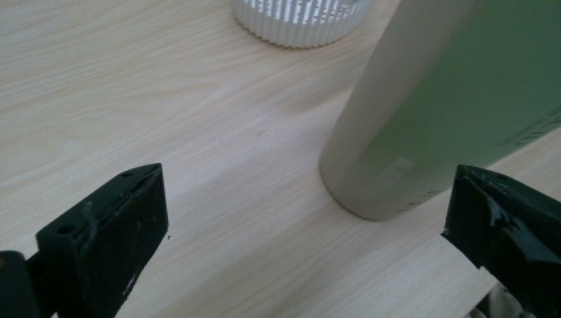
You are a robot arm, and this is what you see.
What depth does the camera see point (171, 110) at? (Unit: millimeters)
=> 226 millimeters
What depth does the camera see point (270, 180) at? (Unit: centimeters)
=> 20.8 centimeters
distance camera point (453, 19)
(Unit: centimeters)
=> 9.0 centimeters
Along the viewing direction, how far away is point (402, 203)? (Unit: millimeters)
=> 171 millimeters
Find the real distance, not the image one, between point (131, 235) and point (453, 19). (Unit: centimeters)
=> 11.3 centimeters
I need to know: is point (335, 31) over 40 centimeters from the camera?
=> no
